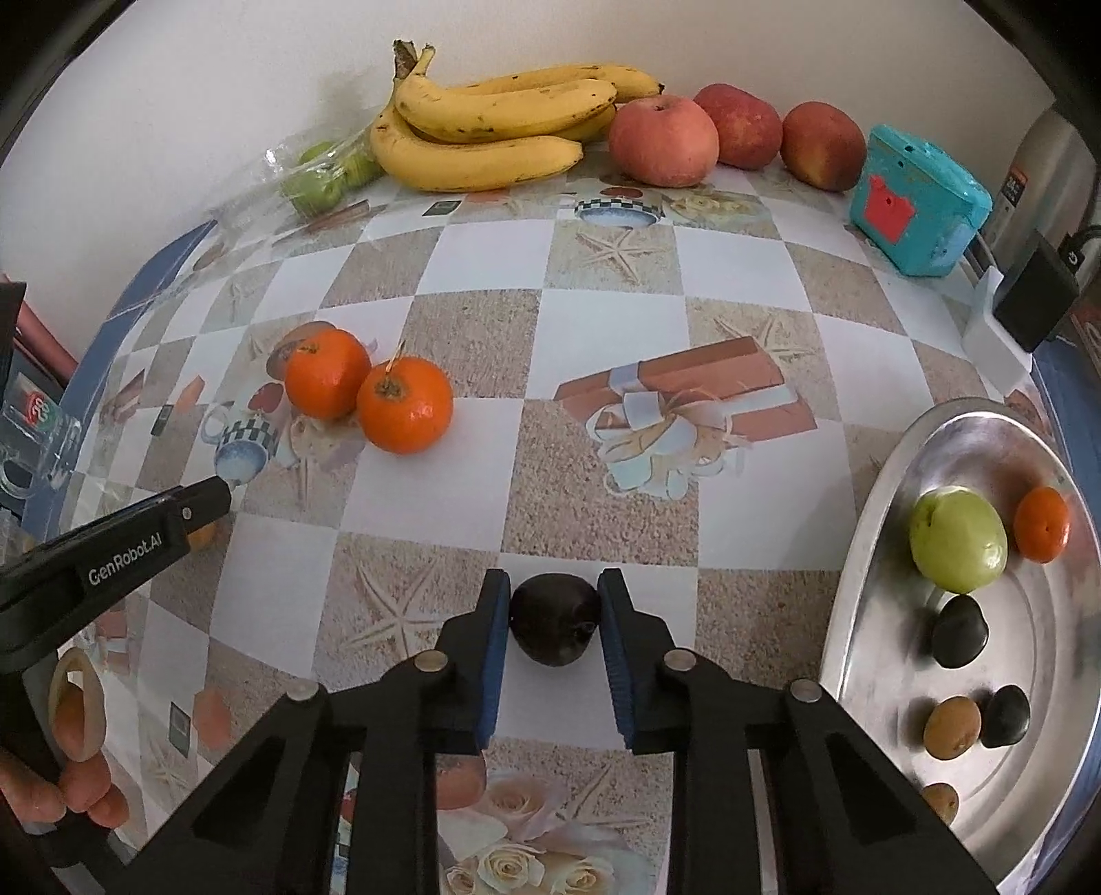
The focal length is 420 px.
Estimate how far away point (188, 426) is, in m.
0.191
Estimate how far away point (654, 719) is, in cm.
6.7
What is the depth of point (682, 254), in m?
0.189
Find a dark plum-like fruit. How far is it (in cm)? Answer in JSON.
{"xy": [554, 620], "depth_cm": 11.0}
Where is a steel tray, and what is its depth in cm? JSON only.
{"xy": [868, 551], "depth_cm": 9.4}
